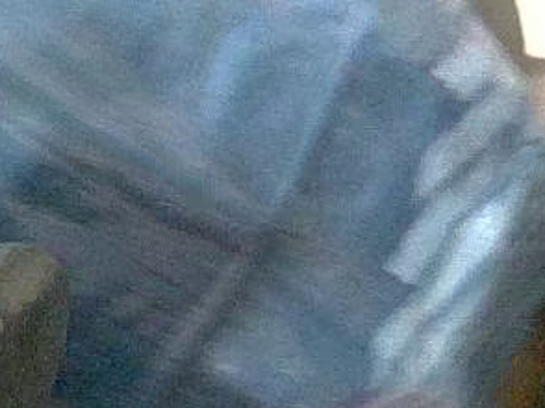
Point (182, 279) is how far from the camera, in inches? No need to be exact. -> ~13 inches
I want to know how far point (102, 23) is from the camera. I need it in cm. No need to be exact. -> ~28 centimeters
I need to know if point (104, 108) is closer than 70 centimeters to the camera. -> Yes
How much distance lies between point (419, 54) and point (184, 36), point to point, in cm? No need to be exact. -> ~16 centimeters
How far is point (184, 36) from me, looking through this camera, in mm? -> ~306 millimeters
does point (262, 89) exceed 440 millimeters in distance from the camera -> No
